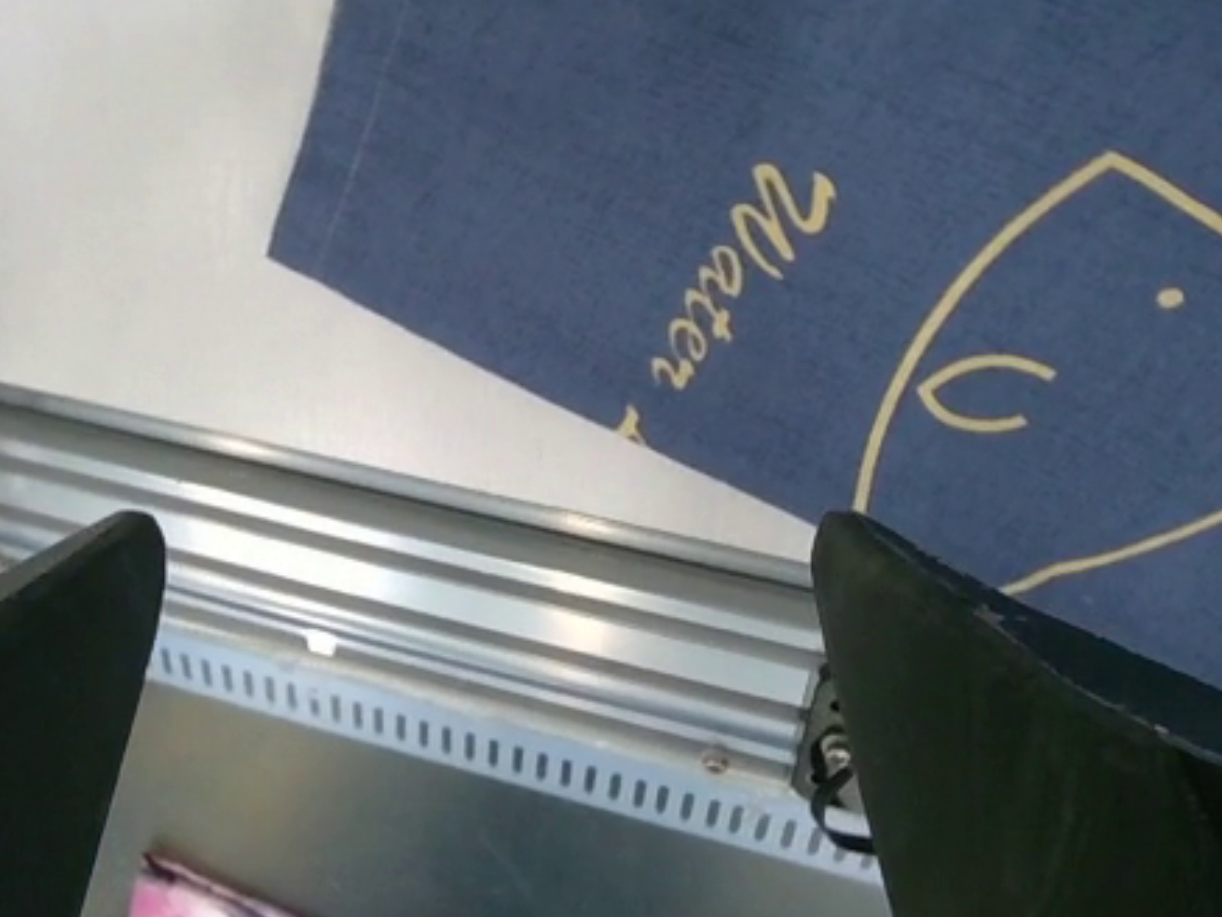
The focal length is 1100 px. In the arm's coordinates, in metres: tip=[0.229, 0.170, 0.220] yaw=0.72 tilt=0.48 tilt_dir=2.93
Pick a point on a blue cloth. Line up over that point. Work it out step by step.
Blue cloth: pixel (868, 93)
Where the gripper would land: (696, 124)
Error right in the picture ~ 0.047 m
Error up in the picture ~ 0.014 m
Picture right, in the arm's axes = (cos(yaw), sin(yaw)) = (cos(0.72), sin(0.72)) = (0.752, 0.659)
Picture up, in the arm's axes = (-sin(yaw), cos(yaw)) = (-0.659, 0.752)
Move = error right * picture right + error up * picture up = 0.047 * (0.752, 0.659) + 0.014 * (-0.659, 0.752) = (0.026, 0.042) m
Target = tip + move = (0.229, 0.170) + (0.026, 0.042) = (0.255, 0.212) m
Distance to move = sqrt(0.026**2 + 0.042**2) = 0.049 m
Lined up before the move (within 0.02 m)? 0.049 >= 0.02, so no
